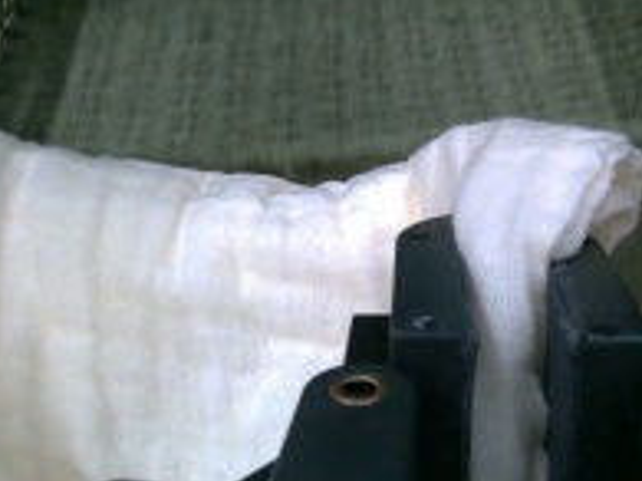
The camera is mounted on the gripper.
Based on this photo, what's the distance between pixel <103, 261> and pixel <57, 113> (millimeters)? About 323 mm.
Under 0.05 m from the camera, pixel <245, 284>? No.
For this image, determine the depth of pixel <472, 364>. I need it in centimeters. About 7.2 cm.
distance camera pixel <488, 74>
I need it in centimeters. About 38.9 cm.
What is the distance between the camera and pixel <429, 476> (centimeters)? About 7.4 cm.
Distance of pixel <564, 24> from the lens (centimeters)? About 40.7 cm.
